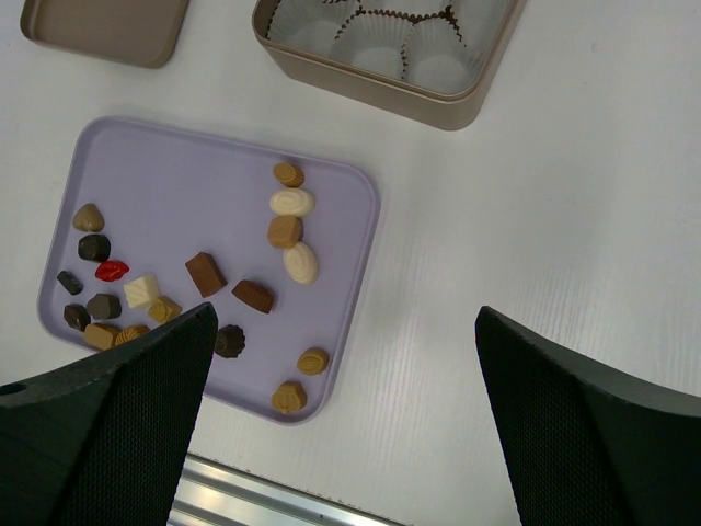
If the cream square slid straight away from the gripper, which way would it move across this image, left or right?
Left
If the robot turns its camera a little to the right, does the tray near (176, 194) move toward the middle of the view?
No
